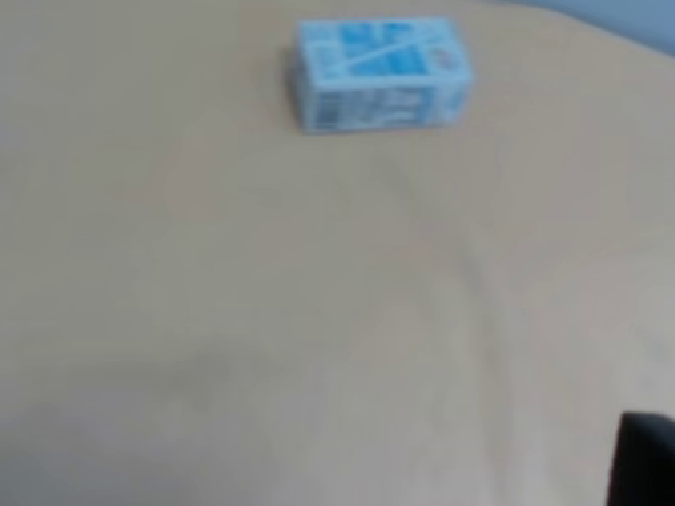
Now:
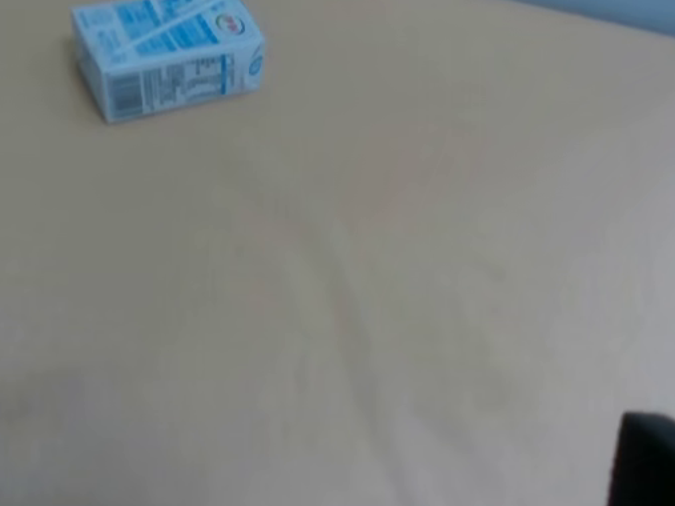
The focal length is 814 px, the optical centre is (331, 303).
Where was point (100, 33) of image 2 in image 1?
[318, 49]
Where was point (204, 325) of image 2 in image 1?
[358, 342]
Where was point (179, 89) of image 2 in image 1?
[378, 112]
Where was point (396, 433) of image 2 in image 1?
[528, 491]
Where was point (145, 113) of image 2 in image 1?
[343, 129]
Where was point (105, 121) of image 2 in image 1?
[303, 131]
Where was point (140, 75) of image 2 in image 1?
[346, 93]
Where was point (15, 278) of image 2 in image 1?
[196, 262]
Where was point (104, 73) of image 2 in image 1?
[313, 87]
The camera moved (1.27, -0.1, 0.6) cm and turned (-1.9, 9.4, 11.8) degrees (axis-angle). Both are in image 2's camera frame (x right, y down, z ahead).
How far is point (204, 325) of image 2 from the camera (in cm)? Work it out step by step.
Same point in image 1: (358, 342)
Lens distortion: small
Without the rotation = (358, 342) rotated by (1.9, -9.4, -11.8) degrees = (230, 323)
Disparity in x = 230 - 204 = 26 px
Pixels from centre = 230 - 331 = -101 px
Depth = (focal length × move right - pixels from centre × move ahead) / disparity = (814 × 1.27 - (-101) × 0.6) / 26 = (1033.78 - (-60.6)) / 26 = 1094.38 / 26 = 42.1 cm
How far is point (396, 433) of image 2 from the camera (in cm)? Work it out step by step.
Same point in image 1: (528, 491)
Lens distortion: small
Without the rotation = (528, 491) rotated by (1.9, -9.4, -11.8) degrees = (421, 429)
Disparity in x = 421 - 396 = 25 px
Pixels from centre = 421 - 331 = 90 px
Depth = (focal length × move right - pixels from centre × move ahead) / disparity = (814 × 1.27 - 90 × 0.6) / 25 = (1033.78 - 54) / 25 = 979.78 / 25 = 39.2 cm
